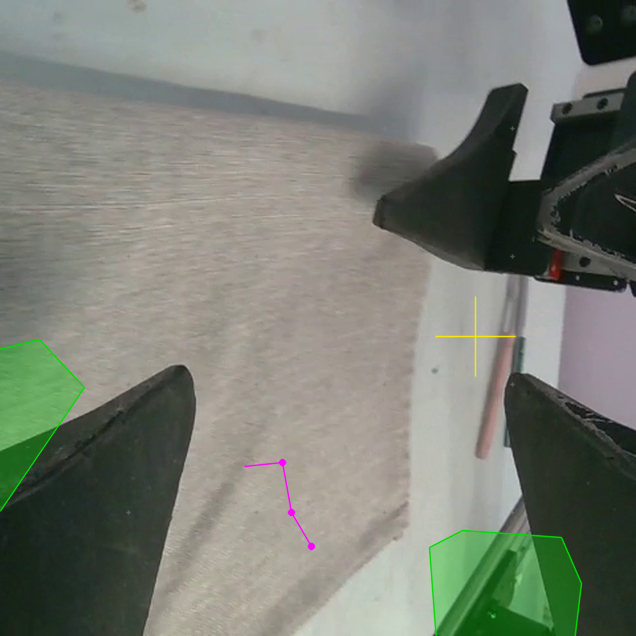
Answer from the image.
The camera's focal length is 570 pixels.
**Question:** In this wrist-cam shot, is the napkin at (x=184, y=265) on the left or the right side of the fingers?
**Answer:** left

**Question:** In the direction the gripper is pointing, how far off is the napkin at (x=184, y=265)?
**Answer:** 2.5 inches

